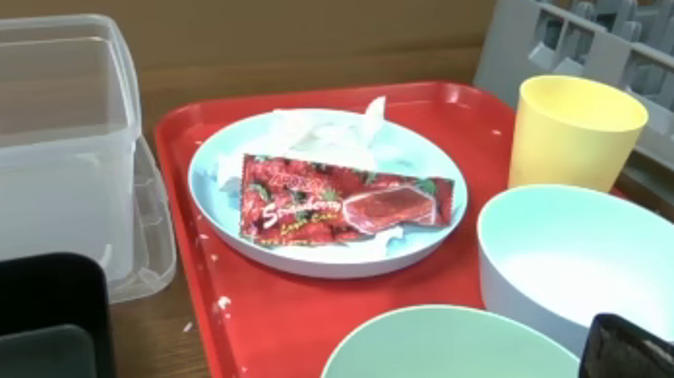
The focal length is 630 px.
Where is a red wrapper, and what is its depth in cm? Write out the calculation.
Pixel: (312, 202)
Opposite edges: (243, 199), (450, 209)
Size in pixels = sqrt((450 - 243)^2 + (209 - 199)^2) = 207 px
Physical size: about 13.0 cm
Distance = focal length * physical size / size in pixels = 630 * 13.0 / 207 = 39.6 cm
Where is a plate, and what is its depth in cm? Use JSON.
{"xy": [361, 258], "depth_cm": 36.8}
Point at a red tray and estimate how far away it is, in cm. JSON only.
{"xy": [277, 316], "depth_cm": 33.5}
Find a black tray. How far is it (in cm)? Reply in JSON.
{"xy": [30, 303], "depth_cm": 31.3}
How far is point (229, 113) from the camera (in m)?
0.523
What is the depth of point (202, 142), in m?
0.493
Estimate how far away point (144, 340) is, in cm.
32.0
